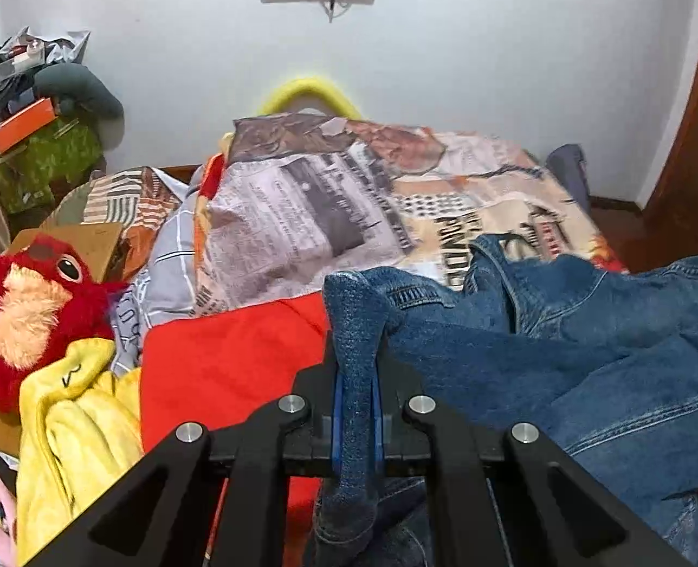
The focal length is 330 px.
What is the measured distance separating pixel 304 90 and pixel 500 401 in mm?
1248

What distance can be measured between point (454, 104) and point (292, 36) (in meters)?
0.703

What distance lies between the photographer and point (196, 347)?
1.023 feet

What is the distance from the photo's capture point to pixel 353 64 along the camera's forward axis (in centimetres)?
105.1

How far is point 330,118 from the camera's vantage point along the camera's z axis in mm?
559

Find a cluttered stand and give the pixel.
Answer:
[37, 134]

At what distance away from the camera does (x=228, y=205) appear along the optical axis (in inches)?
15.49

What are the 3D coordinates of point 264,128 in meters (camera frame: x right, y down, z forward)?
(-0.141, -0.252, 0.494)

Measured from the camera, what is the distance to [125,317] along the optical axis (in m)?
0.420

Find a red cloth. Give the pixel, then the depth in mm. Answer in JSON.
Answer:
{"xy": [232, 361], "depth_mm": 307}

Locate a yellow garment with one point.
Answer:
(81, 421)

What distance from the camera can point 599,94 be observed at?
1.064m

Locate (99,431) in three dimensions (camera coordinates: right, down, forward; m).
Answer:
(-0.243, 0.151, 0.234)

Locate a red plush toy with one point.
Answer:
(26, 307)

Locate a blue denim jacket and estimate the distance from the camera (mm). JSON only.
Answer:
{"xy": [601, 340], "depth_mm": 186}

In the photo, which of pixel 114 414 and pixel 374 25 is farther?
pixel 374 25

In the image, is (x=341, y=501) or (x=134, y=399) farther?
(x=134, y=399)

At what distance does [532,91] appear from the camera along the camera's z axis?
110.3 cm

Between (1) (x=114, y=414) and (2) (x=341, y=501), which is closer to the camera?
(2) (x=341, y=501)

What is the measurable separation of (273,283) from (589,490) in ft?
1.366

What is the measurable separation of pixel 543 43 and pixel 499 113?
39.7 centimetres

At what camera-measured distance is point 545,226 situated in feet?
1.582
